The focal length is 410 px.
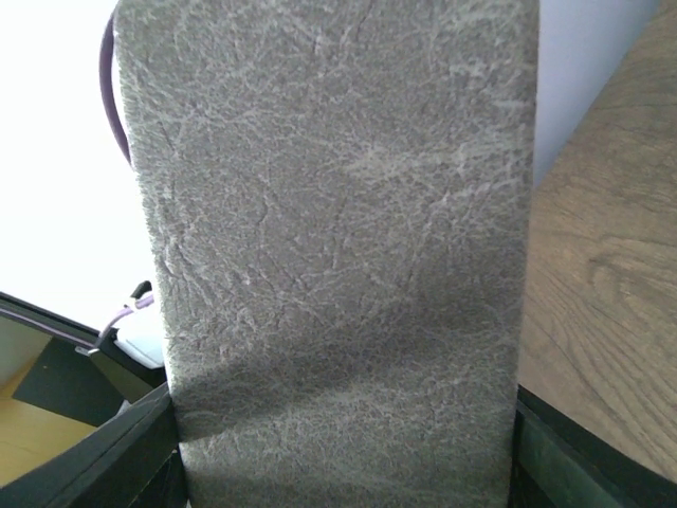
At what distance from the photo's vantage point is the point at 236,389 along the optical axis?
7.7 cm

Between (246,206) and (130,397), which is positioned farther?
(130,397)

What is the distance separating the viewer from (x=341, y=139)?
0.220 feet

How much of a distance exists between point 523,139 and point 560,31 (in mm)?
720

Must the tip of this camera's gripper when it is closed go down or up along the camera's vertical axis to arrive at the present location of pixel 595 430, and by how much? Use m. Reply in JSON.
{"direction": "down", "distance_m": 0.127}

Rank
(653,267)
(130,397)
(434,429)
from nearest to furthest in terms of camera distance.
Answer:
1. (434,429)
2. (653,267)
3. (130,397)

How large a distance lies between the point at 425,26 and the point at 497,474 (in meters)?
0.08

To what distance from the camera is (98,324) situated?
780 mm

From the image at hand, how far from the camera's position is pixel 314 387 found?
7.7 cm

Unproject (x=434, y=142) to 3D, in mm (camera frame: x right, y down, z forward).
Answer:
(16, -18, 67)

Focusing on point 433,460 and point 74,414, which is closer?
point 433,460

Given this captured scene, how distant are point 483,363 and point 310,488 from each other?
4.2 cm

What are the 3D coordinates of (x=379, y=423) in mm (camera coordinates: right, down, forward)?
(8, 32, 77)

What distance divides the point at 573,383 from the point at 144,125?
1.548 ft

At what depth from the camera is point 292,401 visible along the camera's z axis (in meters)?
0.08

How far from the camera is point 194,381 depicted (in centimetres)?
7.7

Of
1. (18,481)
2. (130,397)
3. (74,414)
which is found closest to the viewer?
(18,481)

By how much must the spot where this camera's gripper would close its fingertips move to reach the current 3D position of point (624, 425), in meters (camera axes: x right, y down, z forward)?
(0.246, 0.113, 0.255)

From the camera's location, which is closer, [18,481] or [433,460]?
[18,481]

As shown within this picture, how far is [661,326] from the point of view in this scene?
1.178ft

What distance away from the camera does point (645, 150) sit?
0.47 m

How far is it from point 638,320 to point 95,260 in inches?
31.11

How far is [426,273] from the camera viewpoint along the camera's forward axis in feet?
0.24

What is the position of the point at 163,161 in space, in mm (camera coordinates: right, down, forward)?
(-29, -15, 68)

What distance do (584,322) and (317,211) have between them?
467 mm

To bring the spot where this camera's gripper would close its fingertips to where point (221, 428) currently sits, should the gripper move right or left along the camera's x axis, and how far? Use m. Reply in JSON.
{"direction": "left", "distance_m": 0.024}

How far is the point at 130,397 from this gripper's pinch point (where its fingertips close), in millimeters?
413
